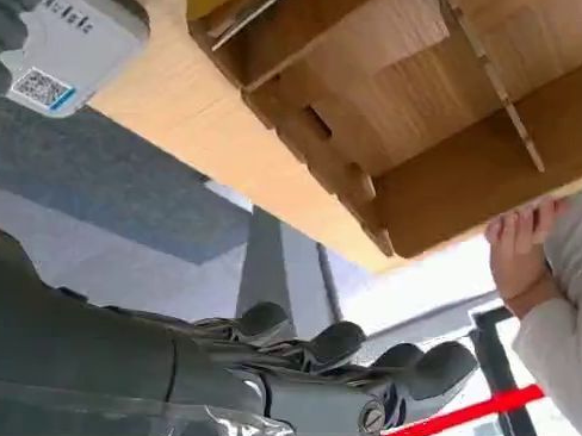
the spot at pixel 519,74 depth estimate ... 0.278 m
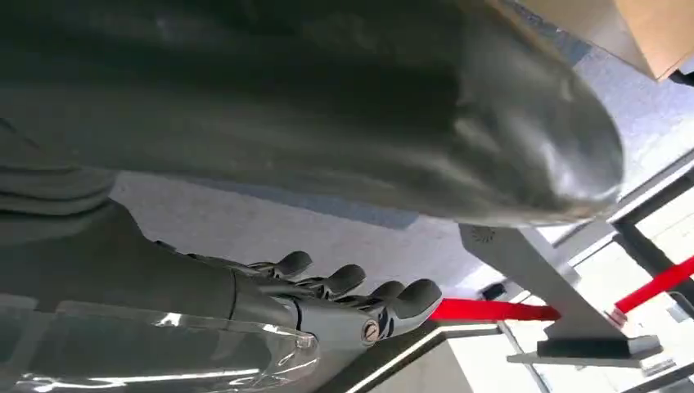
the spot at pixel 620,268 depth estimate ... 2.746 m
